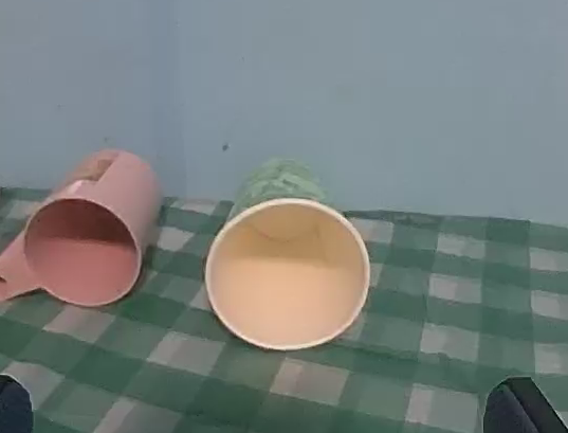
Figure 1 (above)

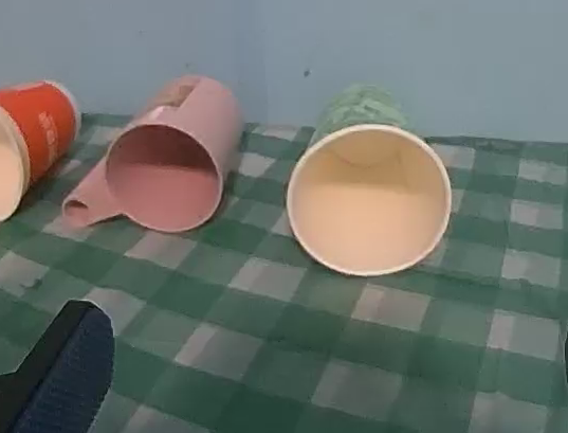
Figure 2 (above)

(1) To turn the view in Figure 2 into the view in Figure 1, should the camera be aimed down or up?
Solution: up
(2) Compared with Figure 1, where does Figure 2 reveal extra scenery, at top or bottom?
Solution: bottom
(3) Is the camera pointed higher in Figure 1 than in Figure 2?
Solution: yes
